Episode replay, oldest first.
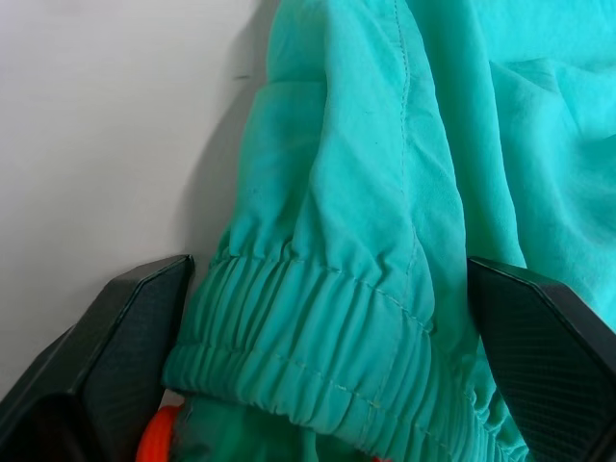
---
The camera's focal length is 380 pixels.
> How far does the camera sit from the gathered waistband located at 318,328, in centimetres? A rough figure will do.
Around 7cm.
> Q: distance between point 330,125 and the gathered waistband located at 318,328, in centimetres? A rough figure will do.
About 4cm.
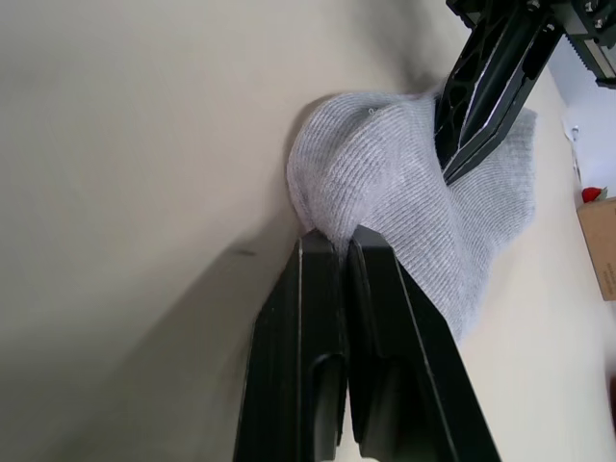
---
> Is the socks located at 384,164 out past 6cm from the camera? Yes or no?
yes
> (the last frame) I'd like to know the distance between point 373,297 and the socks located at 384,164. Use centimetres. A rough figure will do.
Straight line: 5cm.
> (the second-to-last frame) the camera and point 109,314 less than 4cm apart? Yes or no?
no
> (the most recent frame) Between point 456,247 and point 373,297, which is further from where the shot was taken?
Point 456,247 is further.
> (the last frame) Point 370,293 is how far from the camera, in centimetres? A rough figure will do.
Close to 7cm.
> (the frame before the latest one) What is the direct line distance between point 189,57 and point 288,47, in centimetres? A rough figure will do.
Approximately 3cm.
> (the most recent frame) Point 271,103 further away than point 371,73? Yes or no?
no
